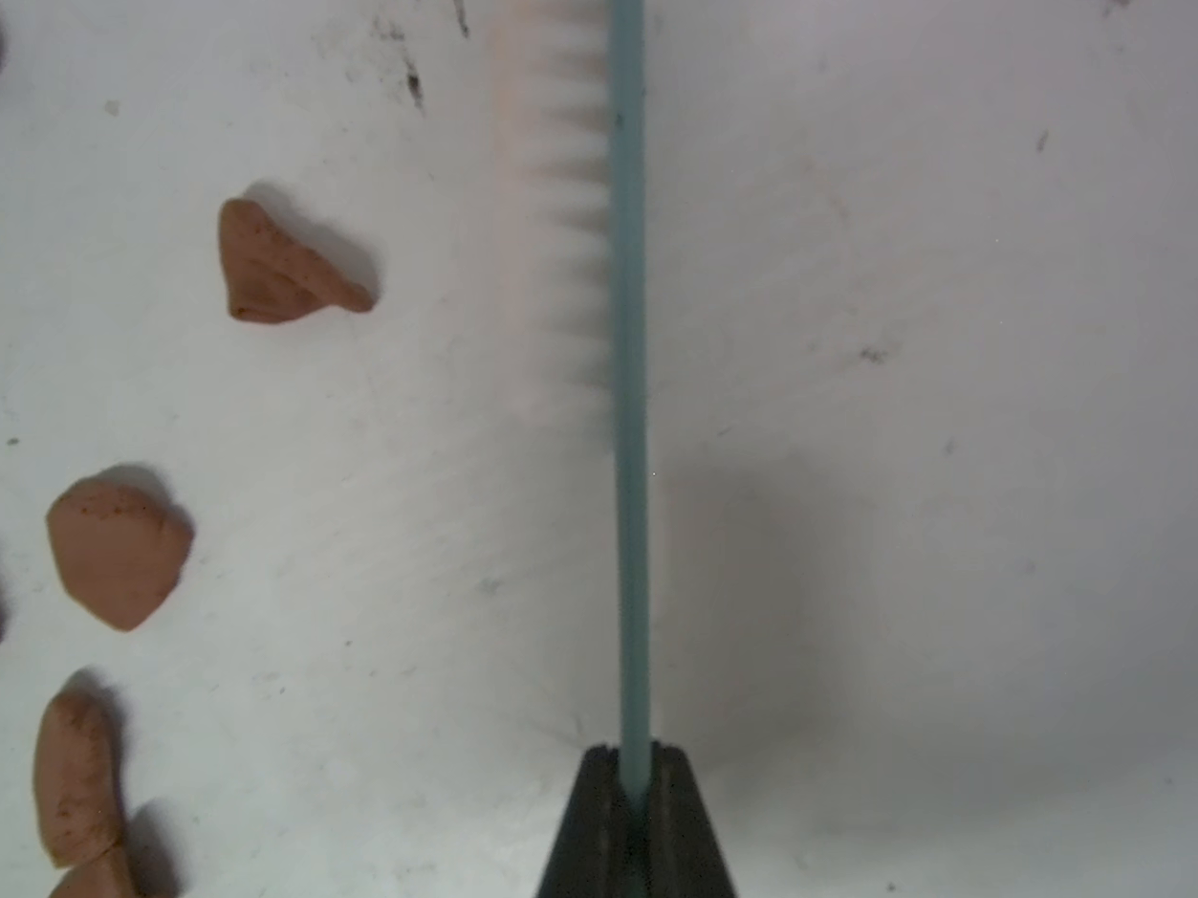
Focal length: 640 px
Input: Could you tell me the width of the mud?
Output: 26 mm
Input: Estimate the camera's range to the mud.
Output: 118 mm
